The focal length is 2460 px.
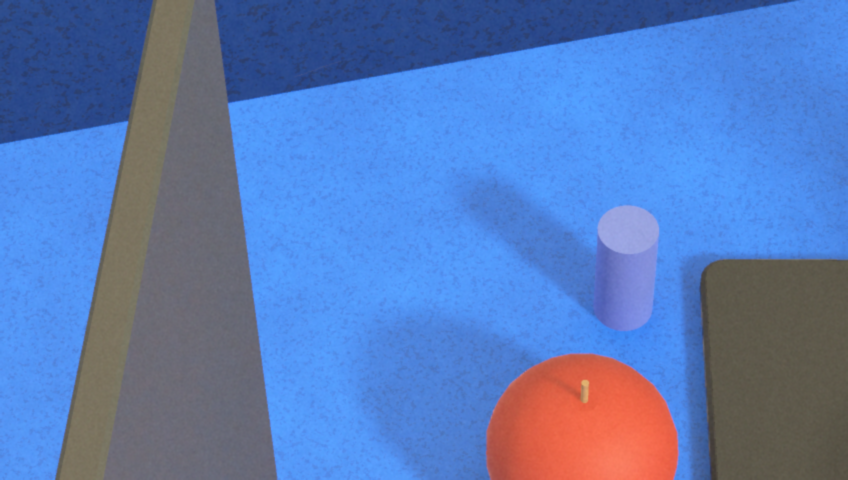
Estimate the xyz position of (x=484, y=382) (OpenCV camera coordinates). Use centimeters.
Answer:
(2.2, 5.2, 90.2)

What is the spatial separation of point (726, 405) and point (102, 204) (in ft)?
0.840

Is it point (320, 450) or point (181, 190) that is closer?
point (181, 190)

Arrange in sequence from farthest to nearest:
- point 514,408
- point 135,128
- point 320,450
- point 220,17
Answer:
1. point 220,17
2. point 320,450
3. point 514,408
4. point 135,128

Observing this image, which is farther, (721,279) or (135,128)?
(721,279)

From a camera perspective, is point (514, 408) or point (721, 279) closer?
point (514, 408)

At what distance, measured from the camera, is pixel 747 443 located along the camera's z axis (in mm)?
873

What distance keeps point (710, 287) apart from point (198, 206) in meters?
0.453

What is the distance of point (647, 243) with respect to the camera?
2.884 ft

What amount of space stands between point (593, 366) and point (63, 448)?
44.1 cm

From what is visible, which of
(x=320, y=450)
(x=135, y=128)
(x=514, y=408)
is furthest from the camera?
(x=320, y=450)

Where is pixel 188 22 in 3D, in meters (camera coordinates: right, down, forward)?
(-0.045, -0.041, 0.467)

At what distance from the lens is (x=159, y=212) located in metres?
0.445

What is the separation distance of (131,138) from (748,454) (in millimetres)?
463

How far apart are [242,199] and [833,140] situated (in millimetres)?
234

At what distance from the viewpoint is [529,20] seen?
147.8 centimetres

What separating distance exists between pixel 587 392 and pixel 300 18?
0.653 metres

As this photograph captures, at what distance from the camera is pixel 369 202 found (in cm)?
95.4

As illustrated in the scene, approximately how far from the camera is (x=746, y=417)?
88.0cm

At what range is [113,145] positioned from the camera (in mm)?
974

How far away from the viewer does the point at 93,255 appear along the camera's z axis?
94.1cm

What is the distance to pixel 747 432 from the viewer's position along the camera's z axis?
87.6cm

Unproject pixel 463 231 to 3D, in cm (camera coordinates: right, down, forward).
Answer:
(1.5, -0.3, 94.4)
